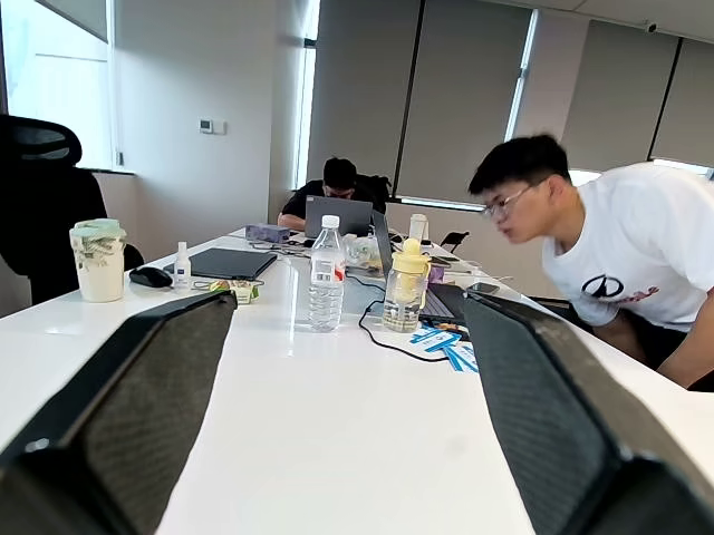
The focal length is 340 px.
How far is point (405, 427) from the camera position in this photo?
0.42m

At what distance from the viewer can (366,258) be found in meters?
1.25

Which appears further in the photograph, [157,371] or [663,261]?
[663,261]

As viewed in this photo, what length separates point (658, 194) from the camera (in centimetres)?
73.4

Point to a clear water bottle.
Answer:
[325, 274]

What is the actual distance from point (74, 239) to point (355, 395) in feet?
1.99

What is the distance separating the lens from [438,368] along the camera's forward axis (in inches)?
22.41

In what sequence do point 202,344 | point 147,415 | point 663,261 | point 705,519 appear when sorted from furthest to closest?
point 663,261 → point 202,344 → point 147,415 → point 705,519

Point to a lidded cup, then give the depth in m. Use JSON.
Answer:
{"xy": [99, 258], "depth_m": 0.655}

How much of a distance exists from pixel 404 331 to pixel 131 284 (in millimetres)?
648

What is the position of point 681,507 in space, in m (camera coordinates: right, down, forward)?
(0.041, 0.028, 0.041)

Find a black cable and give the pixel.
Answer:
(389, 347)

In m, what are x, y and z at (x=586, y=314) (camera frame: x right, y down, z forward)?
(0.646, 0.084, 0.964)

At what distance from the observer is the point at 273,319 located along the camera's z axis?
0.70 meters

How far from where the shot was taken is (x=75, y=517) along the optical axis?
0.155ft

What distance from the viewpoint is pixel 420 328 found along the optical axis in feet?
2.38

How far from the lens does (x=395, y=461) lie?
0.36 meters

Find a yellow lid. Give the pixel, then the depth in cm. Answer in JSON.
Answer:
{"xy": [411, 263], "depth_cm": 68.2}

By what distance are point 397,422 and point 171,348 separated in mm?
397

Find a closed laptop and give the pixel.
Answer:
(222, 262)

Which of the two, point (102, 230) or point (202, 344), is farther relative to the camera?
point (102, 230)
